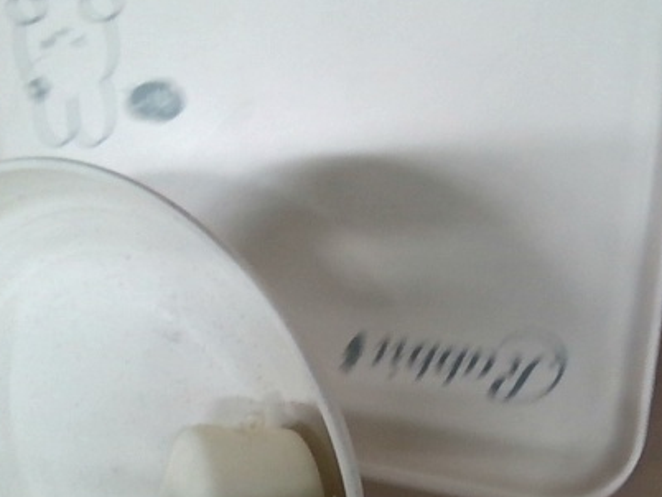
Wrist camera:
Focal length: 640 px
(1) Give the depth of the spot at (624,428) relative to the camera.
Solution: approx. 0.213 m
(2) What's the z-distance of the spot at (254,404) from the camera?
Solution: approx. 0.188 m
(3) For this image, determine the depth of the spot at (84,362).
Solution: approx. 0.214 m
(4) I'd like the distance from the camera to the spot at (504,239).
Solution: approx. 0.224 m
